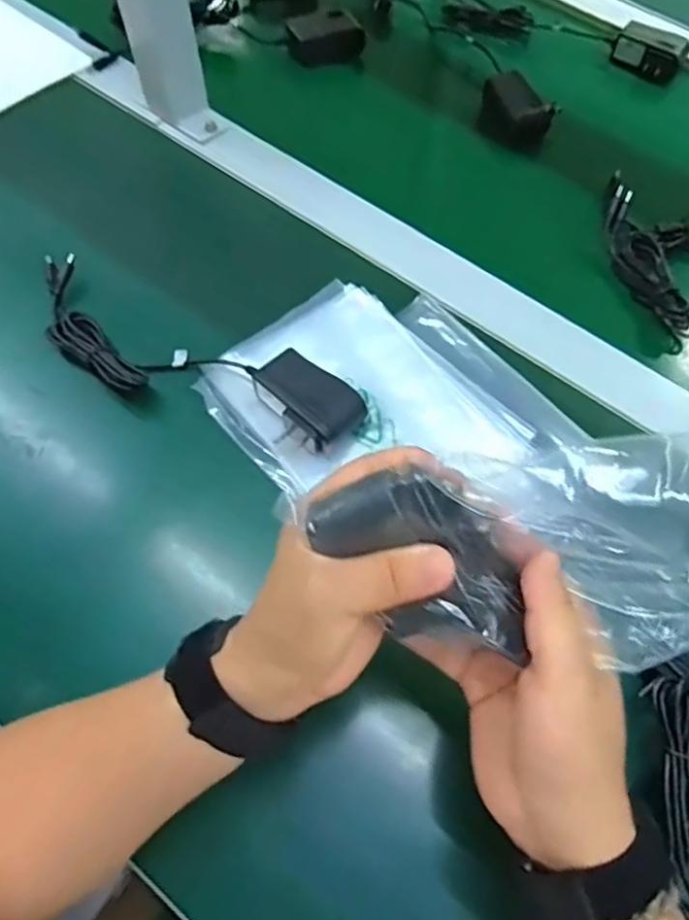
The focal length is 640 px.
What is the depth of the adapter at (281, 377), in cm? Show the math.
Edges: (45, 281), (367, 419)
True span ~ 24.2 cm
Span in pixels = sqrt((367 - 45)**2 + (419 - 281)**2) = 350 px
Distance from the camera = focal length * true span / span in pixels = 640 * 24.2 / 350 = 44.3 cm
